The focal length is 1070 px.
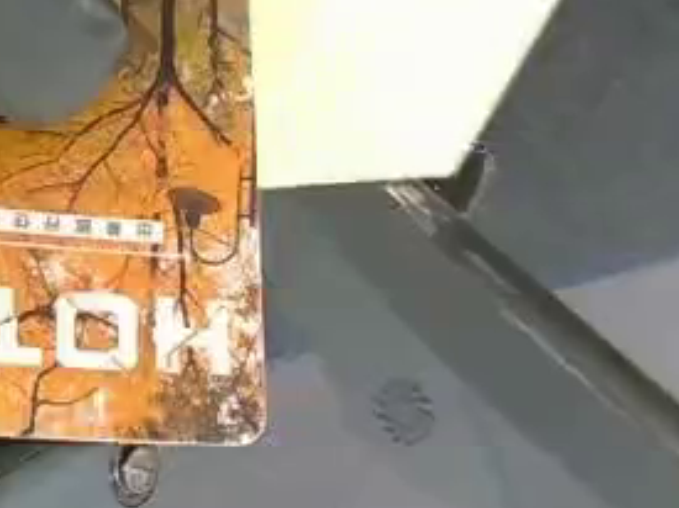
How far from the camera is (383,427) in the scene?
149.3cm

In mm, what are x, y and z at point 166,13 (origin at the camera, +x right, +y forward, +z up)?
(-20, 121, 28)

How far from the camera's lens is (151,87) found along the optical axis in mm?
118

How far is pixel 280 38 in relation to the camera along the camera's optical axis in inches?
16.73

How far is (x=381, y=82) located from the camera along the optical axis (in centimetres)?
48.7

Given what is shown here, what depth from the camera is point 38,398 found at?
0.104 meters

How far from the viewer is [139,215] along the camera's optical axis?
113 millimetres

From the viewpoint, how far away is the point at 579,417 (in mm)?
1413

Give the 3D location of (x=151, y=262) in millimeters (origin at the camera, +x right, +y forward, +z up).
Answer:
(-20, 113, -1)

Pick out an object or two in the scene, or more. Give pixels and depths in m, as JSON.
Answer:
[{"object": "orange printed hotel card", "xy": [20, 265], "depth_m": 0.106}]

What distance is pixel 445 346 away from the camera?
142.7cm
